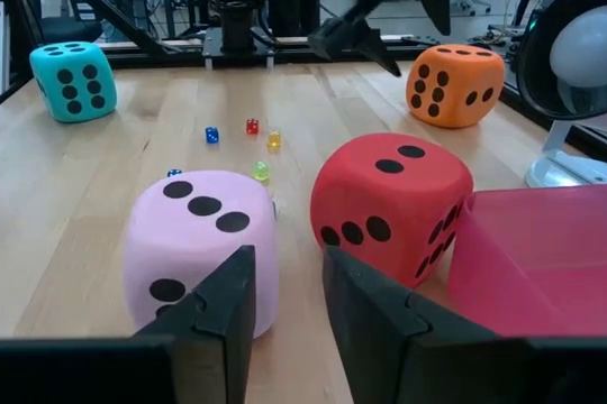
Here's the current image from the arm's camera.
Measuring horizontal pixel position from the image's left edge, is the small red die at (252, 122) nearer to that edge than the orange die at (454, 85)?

yes

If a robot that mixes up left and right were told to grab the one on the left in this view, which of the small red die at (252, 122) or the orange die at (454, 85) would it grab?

the orange die

